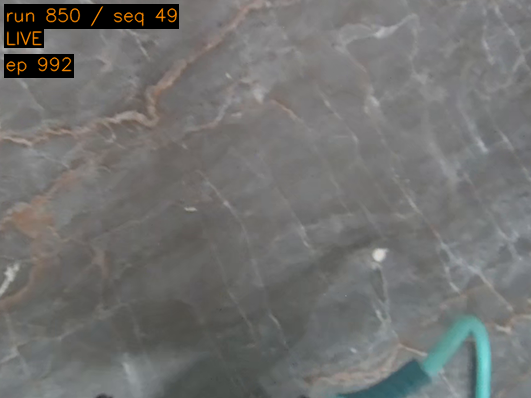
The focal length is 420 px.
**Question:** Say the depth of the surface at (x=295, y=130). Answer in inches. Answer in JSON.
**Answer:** {"result_in": 5.1}

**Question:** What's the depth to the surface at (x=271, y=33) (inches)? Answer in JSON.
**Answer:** {"result_in": 5.1}

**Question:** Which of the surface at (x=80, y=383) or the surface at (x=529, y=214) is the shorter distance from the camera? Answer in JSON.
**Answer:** {"result": "surface at (x=80, y=383)"}

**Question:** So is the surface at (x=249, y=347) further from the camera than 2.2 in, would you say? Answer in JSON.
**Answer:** {"result": true}

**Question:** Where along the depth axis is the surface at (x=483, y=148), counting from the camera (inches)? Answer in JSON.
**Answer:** {"result_in": 5.5}

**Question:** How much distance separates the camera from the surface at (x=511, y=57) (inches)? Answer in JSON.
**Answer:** {"result_in": 5.6}

